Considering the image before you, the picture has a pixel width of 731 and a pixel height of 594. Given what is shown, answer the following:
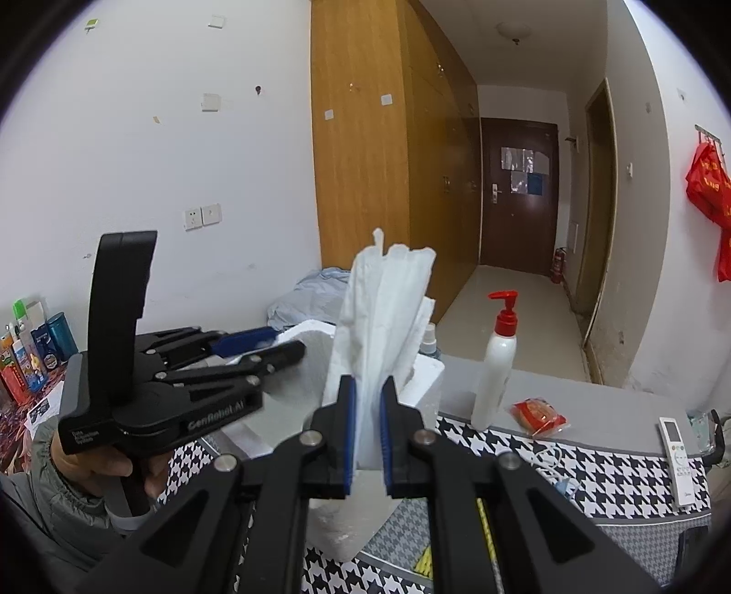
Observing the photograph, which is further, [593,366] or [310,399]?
[593,366]

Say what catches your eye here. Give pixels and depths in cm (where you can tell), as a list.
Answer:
- desk (571,462): 26.3 cm
- red packet (539,416): 32.8 cm
- pump bottle (496,366): 30.8 cm
- remote control (679,462)

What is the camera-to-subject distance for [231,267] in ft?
3.879

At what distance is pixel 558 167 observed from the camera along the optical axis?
253.0cm

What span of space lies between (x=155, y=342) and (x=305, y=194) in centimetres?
150.6

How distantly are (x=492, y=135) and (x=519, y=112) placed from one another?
529 mm

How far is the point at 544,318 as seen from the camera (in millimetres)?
2148

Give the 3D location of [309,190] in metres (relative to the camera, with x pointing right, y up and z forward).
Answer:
(-0.327, 0.703, 1.503)

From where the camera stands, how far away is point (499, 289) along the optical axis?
278.7 centimetres

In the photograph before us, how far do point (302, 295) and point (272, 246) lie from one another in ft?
1.015

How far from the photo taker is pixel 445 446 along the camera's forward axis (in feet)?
0.244

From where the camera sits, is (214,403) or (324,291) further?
(324,291)

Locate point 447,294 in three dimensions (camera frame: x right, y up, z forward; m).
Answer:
(0.676, 0.144, 2.278)

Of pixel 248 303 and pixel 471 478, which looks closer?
pixel 471 478

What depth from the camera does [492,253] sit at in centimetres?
346.9

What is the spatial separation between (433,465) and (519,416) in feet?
1.263

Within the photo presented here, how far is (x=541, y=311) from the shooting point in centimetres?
227.4

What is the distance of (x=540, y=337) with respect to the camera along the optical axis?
1.879 meters
